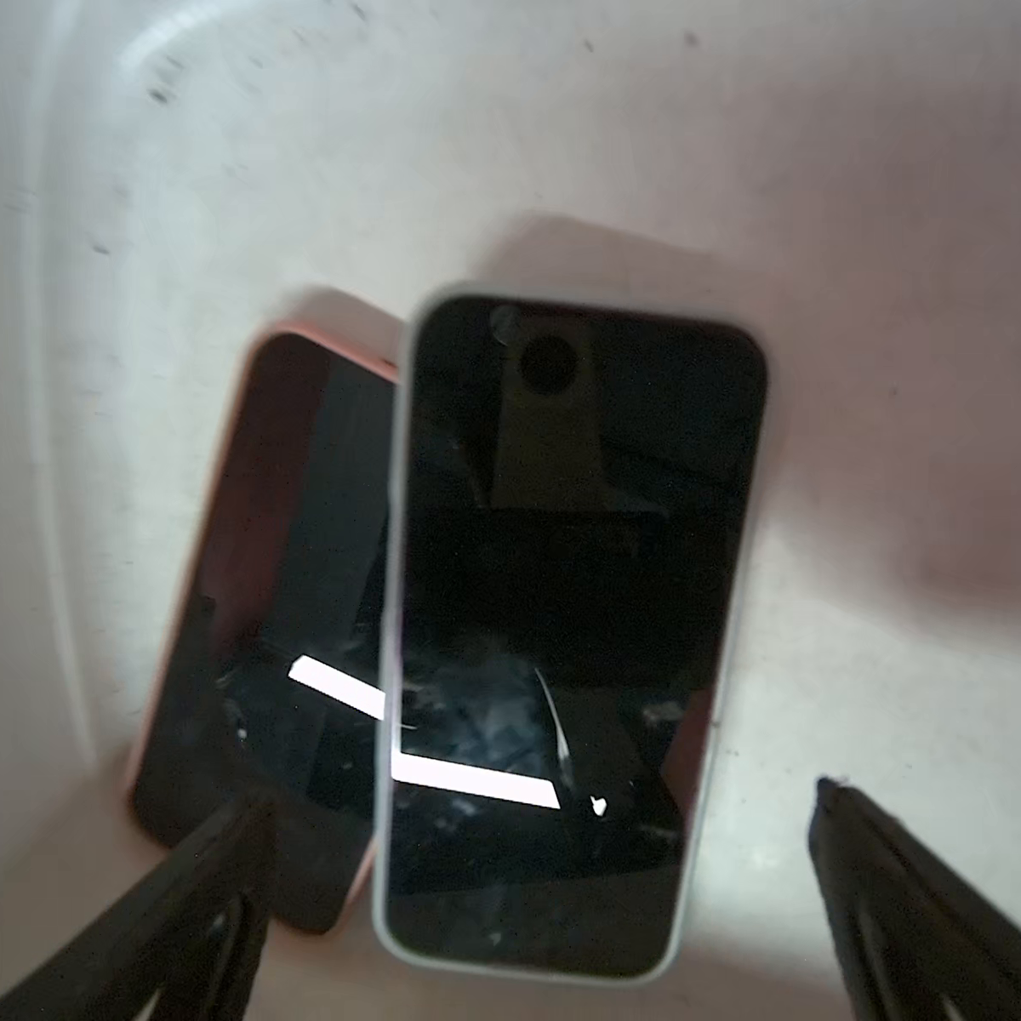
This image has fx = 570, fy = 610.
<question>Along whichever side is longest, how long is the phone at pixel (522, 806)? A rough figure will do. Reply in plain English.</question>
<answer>Best guess, 0.16 m.</answer>
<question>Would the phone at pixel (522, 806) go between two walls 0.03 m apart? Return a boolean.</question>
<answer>False</answer>
